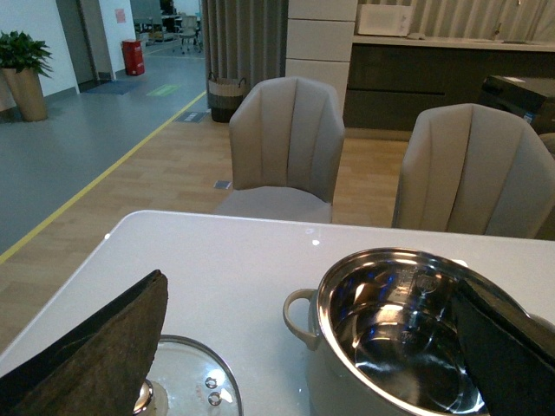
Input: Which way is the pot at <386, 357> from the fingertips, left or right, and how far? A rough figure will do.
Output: 13 cm right
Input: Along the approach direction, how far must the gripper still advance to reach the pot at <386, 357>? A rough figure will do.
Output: 22 cm
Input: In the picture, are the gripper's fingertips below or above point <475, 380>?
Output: above
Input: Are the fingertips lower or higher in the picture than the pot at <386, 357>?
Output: higher
